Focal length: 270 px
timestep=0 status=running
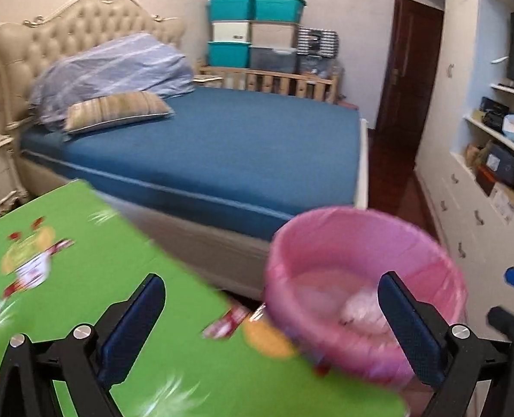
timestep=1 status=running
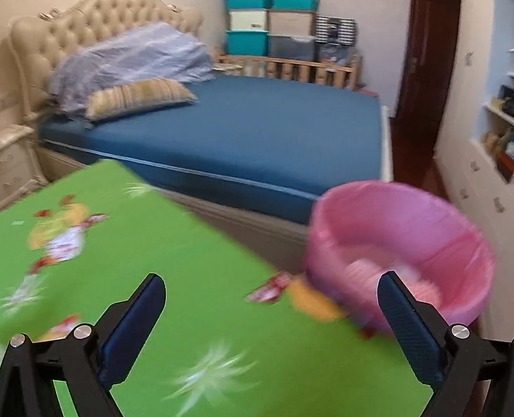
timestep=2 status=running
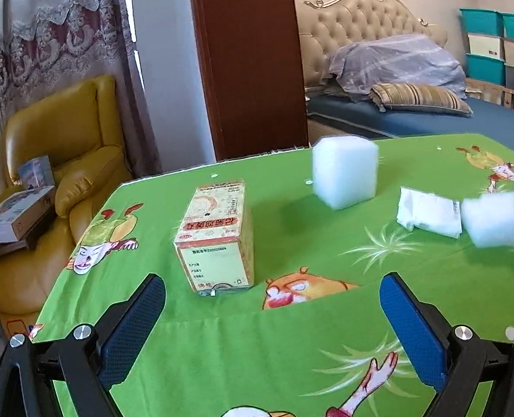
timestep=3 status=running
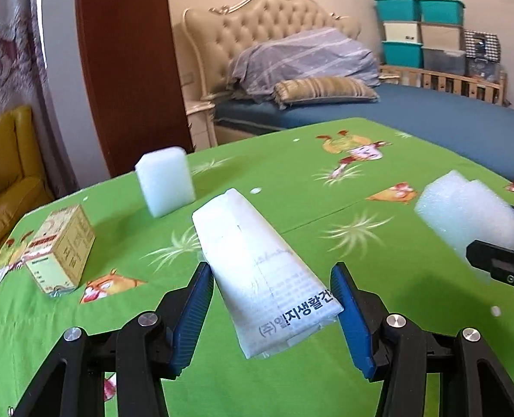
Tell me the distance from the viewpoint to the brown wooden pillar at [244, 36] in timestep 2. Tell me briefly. About 57.2 centimeters from the camera.
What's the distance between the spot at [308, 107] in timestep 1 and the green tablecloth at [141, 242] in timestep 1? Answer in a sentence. I get 120.1 centimeters.
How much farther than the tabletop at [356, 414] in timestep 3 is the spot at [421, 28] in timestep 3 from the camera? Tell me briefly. 209.3 centimeters more distance.
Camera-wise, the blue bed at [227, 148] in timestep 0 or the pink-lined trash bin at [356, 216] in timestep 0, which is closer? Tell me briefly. Looks like the pink-lined trash bin.
